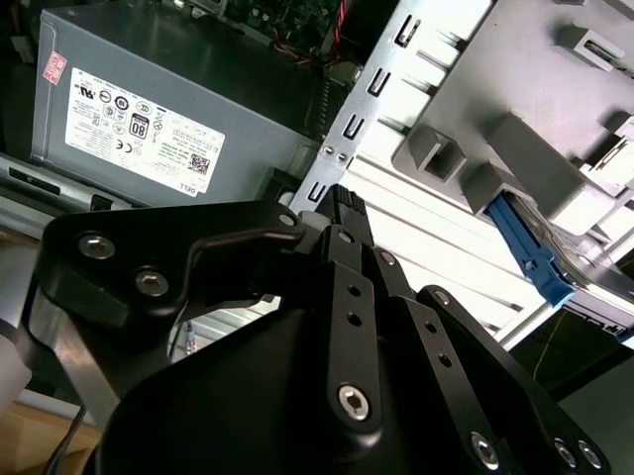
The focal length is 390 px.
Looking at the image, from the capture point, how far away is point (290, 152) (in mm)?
201

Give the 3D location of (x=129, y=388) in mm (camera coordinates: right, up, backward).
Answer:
(-31, -25, -64)

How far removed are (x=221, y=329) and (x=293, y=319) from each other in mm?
432

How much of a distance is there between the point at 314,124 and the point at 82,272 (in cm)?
16.9

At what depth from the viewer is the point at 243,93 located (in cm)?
20.3

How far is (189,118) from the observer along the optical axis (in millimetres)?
195

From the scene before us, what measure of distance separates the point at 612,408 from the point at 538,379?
27.8 centimetres

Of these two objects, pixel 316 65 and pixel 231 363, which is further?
pixel 316 65

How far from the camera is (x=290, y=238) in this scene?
108 millimetres

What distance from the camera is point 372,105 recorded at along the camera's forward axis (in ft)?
0.560

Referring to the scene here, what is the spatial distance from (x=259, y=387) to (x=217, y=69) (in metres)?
0.192

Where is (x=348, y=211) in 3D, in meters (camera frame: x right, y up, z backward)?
(0.012, 0.009, -0.148)

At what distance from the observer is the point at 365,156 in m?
0.367

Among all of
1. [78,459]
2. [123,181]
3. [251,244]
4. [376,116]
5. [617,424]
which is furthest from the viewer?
[617,424]

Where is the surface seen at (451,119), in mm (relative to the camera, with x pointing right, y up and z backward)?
(117, 100, -337)

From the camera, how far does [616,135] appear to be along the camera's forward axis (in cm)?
32.9

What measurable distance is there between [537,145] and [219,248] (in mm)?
266

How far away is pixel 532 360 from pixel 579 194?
1.711 meters

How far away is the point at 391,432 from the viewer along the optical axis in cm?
7.0

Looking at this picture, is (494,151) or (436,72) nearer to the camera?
(436,72)

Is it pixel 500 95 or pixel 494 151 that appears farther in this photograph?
pixel 494 151

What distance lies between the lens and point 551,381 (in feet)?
5.705

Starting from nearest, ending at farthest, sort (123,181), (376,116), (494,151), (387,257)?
(387,257) < (376,116) < (123,181) < (494,151)
